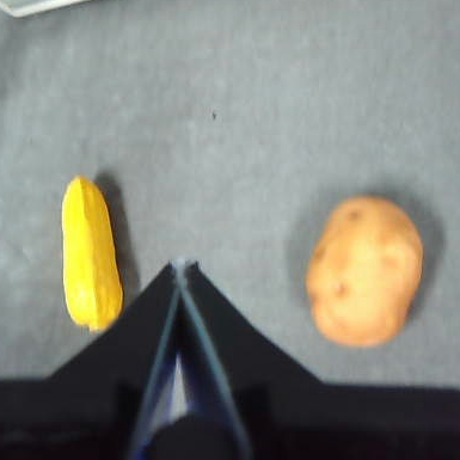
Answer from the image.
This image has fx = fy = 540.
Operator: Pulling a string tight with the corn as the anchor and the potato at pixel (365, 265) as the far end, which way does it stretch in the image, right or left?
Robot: Right.
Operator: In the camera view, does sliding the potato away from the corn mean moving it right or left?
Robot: Right.
